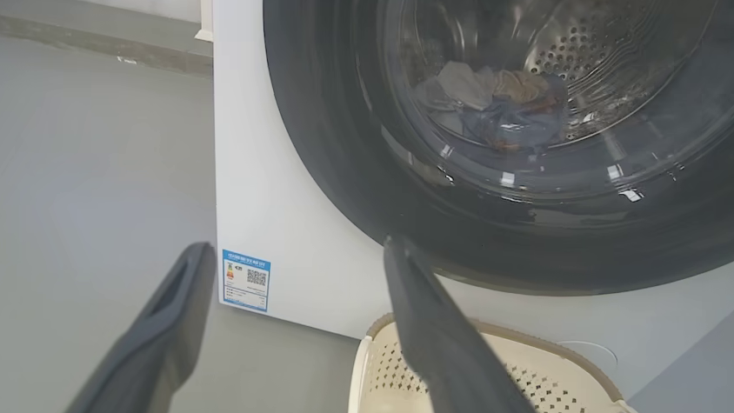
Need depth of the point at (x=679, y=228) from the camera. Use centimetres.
39
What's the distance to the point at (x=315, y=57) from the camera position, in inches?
13
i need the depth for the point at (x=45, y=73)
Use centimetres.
103
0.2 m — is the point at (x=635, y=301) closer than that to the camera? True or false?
false
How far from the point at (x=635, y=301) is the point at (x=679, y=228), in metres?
0.14
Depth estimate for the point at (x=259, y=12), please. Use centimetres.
34
